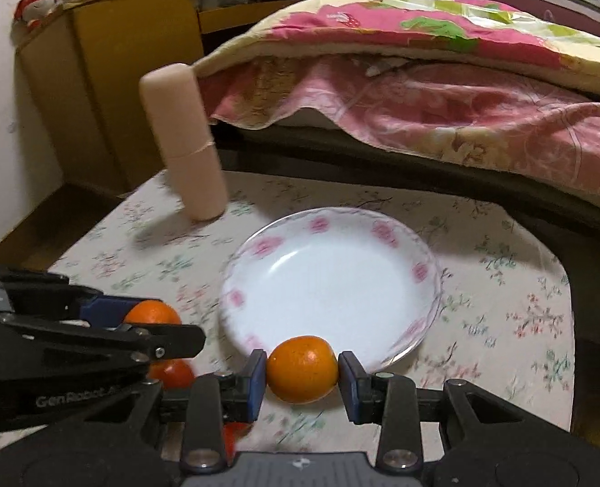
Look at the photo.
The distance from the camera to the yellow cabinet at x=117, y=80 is 61.9 cm.
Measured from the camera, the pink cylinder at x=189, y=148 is 33.2 cm away.
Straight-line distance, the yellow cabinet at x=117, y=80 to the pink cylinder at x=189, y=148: 49.6 cm.
